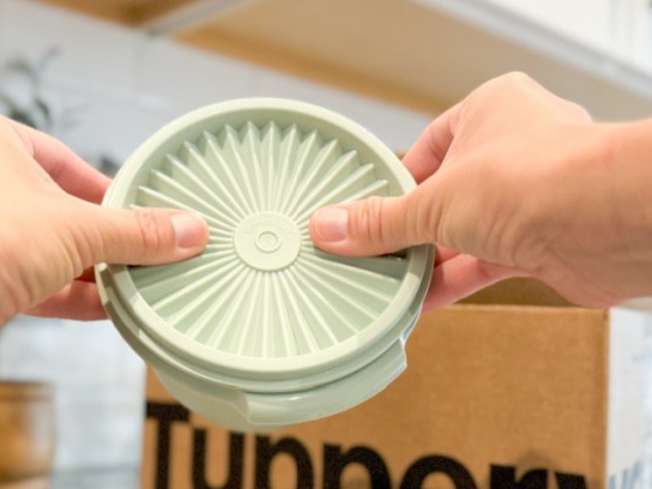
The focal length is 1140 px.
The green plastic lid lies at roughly 529 mm from the camera.
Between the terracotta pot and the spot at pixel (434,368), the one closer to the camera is the spot at pixel (434,368).
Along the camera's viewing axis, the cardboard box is 615 mm out.
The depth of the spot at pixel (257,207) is 542 mm.
